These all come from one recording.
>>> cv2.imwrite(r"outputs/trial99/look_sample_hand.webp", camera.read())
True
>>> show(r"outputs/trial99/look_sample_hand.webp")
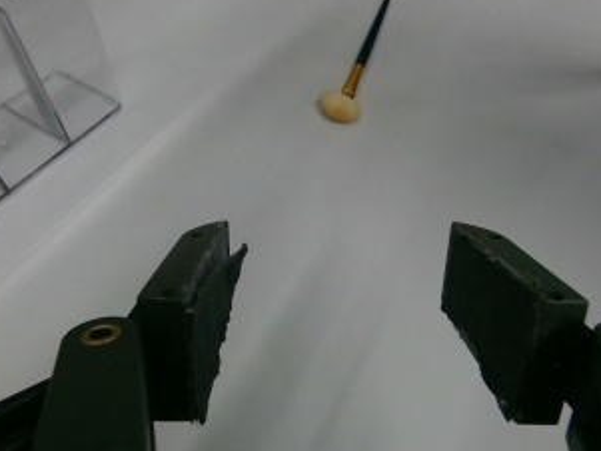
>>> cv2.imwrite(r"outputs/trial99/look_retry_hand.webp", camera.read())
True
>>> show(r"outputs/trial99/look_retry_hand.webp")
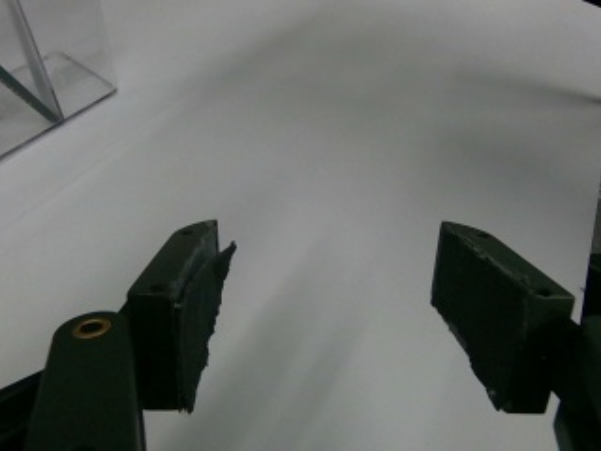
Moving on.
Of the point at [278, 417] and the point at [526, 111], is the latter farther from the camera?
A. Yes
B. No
A
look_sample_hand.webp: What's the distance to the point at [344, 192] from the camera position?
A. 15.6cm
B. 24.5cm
B
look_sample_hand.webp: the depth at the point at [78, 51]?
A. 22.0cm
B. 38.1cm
A
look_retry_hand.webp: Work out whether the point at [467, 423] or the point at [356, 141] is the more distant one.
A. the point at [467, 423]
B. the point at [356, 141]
B
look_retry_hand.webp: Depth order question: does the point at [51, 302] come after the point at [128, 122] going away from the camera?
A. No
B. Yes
A
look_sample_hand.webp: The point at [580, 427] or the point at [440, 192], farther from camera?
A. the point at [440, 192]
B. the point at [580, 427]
A
